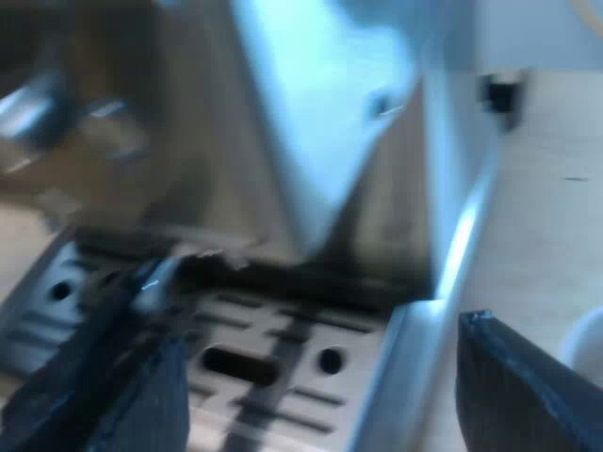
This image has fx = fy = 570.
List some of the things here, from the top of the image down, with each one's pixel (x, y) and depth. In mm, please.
- black plastic part: [507, 100]; 529 mm
- silver metal espresso machine: [311, 182]; 173 mm
- black plastic part: [512, 395]; 91 mm

